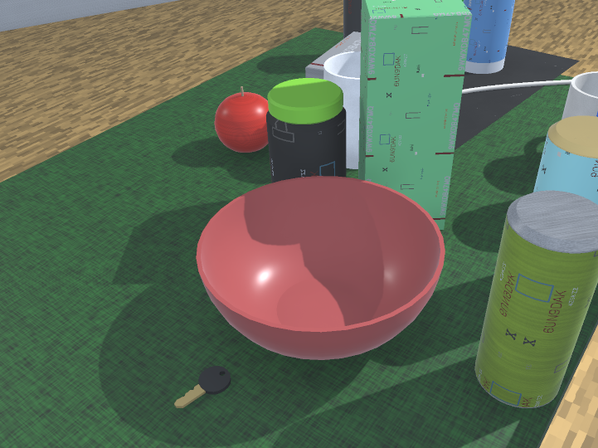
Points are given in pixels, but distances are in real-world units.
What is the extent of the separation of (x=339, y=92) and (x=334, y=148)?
0.150 feet

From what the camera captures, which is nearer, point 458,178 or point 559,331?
point 559,331

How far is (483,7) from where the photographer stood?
741mm

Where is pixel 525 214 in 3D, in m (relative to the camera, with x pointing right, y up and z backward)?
(0.119, 0.005, -0.306)

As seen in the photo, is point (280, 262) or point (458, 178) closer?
point (280, 262)

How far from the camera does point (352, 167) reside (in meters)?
0.606

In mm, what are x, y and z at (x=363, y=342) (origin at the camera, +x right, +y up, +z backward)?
(39, -71, -348)

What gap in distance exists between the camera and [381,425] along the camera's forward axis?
0.360 metres

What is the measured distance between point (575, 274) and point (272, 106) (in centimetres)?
27.1

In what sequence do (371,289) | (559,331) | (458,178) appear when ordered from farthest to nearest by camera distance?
(458,178) > (371,289) > (559,331)

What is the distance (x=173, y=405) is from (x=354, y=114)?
327 mm

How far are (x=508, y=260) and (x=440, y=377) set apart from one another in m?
0.113

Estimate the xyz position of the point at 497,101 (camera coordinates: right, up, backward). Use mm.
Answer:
(245, 151, -719)

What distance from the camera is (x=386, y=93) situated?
0.440 metres

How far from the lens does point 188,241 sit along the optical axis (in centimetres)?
52.1

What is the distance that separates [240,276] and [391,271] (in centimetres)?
11.6

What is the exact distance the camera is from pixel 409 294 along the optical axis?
0.419 m

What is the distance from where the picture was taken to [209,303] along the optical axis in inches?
17.90

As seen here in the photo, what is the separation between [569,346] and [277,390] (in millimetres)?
182

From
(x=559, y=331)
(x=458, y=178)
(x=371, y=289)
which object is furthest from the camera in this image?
(x=458, y=178)

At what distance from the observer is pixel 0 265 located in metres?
0.505

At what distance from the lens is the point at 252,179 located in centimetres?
60.0
